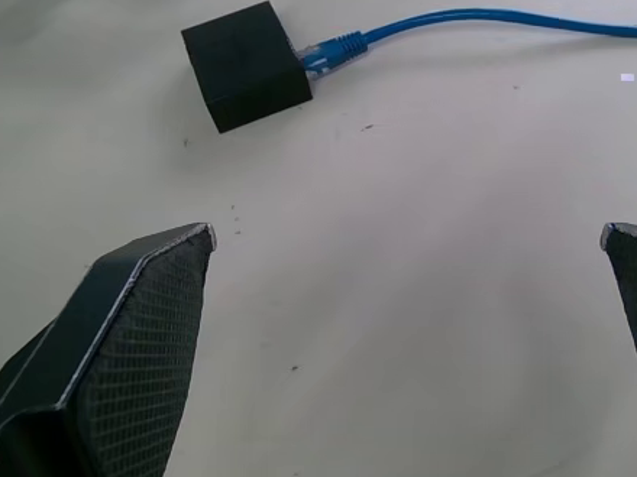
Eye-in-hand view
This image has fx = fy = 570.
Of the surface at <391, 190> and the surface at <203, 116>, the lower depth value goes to the surface at <391, 190>.
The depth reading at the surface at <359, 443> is 15.5 cm.
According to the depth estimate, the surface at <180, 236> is 9.0 cm from the camera.
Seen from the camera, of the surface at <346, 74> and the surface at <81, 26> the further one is the surface at <81, 26>.
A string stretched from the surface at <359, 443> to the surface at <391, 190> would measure 8.9 cm.
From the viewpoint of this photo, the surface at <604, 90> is 20.5 cm away.
